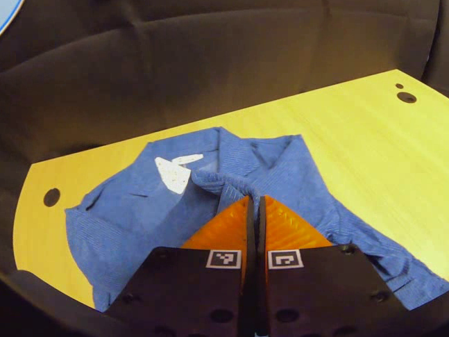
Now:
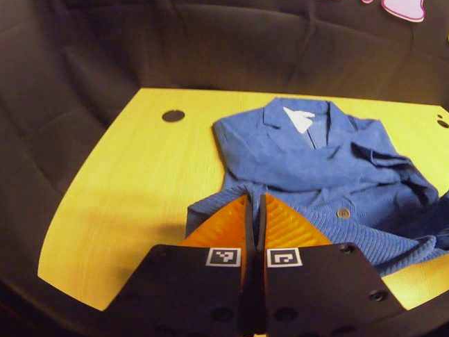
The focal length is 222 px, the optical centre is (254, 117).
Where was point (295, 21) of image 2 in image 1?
[115, 38]
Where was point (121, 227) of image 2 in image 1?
out of view
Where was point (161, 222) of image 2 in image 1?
out of view
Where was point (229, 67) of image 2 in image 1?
[82, 122]
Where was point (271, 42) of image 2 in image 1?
[103, 76]
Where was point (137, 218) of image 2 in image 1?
out of view
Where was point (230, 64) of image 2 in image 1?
[79, 118]
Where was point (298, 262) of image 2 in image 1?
on the gripper
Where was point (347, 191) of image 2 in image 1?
hidden
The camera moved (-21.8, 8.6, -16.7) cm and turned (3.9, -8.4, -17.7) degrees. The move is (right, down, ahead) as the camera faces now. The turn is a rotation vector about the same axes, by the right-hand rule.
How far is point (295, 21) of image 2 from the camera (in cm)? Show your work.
Match in image 1: (115, 38)
Lens distortion: too large to triangulate
Depth by eye: about 47.4 cm
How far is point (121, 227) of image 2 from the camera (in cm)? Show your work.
Match in image 1: out of view, so can't triangulate
Depth by eye: about 24.0 cm
